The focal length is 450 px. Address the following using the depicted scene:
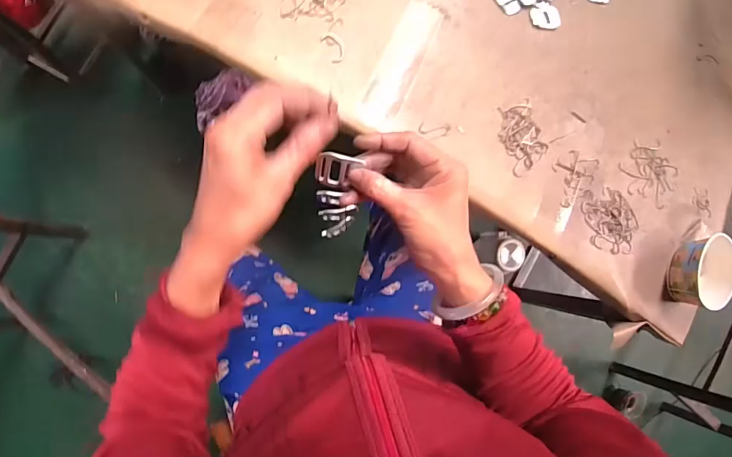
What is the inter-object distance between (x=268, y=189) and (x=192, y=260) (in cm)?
7.2

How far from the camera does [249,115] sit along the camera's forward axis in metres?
0.26

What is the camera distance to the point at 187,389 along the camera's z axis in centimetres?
33.0

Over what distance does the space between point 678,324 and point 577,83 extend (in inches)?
14.49

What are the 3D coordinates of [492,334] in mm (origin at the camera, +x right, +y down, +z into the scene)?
(102, 85, 343)

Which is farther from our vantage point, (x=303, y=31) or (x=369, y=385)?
(x=303, y=31)

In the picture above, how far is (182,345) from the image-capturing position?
1.035 ft

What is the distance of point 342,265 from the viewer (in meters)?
1.11

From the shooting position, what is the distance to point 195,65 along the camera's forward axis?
1.16m

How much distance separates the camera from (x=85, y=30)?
119.0 cm

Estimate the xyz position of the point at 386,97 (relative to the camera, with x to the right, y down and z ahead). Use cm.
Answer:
(2.6, -14.4, 48.9)

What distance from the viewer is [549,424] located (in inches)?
12.69

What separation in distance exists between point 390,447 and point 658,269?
0.45m

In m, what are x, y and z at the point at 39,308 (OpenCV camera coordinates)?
(-1.015, 0.298, 1.152)

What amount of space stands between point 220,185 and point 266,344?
1.073 feet

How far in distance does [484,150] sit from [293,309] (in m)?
0.32

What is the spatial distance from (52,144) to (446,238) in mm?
1406

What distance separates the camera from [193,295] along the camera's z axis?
294 mm

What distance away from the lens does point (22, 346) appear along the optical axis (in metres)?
1.07
